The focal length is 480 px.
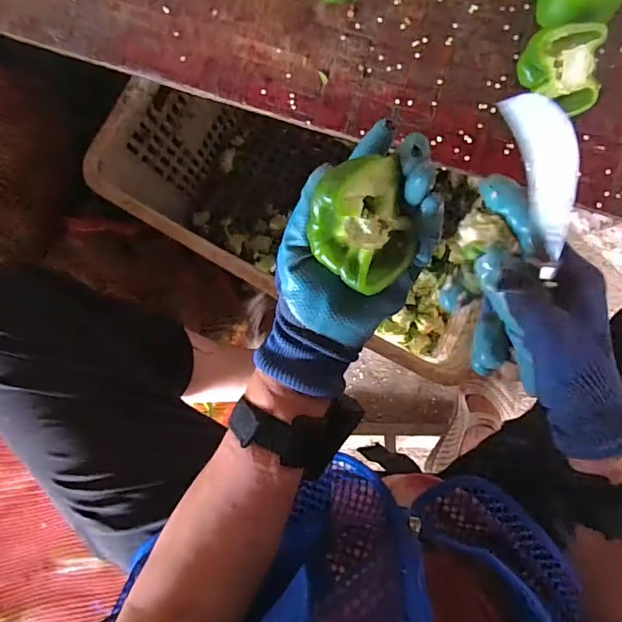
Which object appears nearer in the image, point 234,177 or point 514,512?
point 514,512

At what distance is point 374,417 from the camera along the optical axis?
2.607ft

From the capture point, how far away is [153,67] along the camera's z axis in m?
0.504

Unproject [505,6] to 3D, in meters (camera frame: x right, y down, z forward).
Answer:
(0.194, -0.305, 0.450)

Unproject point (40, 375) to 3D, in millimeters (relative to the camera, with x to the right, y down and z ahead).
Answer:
(-252, 59, 474)

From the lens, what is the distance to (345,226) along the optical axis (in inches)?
11.85

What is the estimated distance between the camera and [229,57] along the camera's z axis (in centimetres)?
49.9

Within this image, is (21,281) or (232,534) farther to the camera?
(21,281)

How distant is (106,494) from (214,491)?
16.3 centimetres

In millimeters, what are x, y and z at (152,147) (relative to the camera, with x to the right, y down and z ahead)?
(-213, -224, 658)

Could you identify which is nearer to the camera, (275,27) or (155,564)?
(155,564)

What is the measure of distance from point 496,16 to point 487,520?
1.550ft

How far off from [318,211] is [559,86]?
0.291m

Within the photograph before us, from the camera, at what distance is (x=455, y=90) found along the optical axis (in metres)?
0.457

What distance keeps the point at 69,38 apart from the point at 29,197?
0.600 ft

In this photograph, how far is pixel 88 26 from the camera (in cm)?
51.8

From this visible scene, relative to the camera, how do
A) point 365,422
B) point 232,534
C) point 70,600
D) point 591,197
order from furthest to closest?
point 365,422, point 70,600, point 591,197, point 232,534

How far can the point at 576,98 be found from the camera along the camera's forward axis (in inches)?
16.78

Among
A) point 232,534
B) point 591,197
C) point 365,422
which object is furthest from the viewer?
point 365,422

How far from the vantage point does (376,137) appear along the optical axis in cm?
33.4

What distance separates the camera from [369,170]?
291mm

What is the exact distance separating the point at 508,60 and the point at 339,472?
1.388 ft

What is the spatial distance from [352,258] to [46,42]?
0.460m
